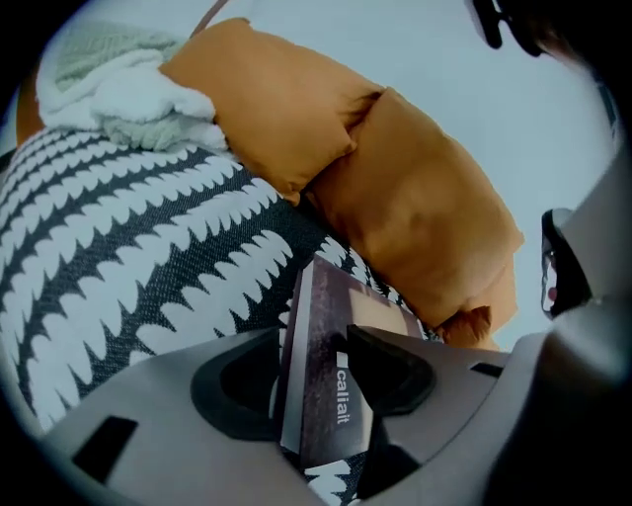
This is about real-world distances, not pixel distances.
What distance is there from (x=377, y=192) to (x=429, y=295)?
0.850 ft

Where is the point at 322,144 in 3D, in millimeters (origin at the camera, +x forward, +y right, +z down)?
(200, 9, -167)

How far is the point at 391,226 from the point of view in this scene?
279 millimetres

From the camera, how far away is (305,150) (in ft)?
0.641

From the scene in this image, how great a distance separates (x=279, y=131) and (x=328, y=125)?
2.98 inches

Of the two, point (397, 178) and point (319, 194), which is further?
point (319, 194)

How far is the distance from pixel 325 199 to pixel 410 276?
0.830 ft

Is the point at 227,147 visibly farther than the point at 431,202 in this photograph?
No

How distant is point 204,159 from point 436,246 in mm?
409

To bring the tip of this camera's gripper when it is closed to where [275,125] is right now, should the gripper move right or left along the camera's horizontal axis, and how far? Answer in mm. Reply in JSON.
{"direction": "left", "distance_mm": 63}

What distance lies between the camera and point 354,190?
28.1 cm

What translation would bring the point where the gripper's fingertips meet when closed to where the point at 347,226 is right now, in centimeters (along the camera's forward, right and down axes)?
(20.3, 5.7, -11.0)

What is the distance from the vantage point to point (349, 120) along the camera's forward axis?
9.84 inches

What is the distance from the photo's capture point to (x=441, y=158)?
0.206m

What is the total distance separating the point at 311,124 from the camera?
172 mm

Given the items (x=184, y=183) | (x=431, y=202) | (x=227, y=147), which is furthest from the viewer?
(x=431, y=202)

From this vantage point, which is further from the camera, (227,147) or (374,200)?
(374,200)

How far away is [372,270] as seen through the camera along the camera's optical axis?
0.336m

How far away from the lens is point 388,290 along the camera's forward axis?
0.311 m

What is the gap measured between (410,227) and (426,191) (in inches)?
3.07

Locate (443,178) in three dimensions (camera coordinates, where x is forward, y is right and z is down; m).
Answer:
(0.216, 0.244, -0.144)

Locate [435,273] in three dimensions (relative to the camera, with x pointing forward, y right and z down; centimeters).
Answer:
(27.0, 25.7, 4.4)

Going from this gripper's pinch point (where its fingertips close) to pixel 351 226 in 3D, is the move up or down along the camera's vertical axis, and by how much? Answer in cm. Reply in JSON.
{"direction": "up", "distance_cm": 10.9}

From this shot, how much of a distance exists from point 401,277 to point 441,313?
155 millimetres

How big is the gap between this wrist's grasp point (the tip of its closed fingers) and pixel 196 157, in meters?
0.225

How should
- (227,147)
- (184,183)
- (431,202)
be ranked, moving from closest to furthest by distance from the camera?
1. (184,183)
2. (227,147)
3. (431,202)

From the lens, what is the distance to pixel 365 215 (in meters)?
0.289
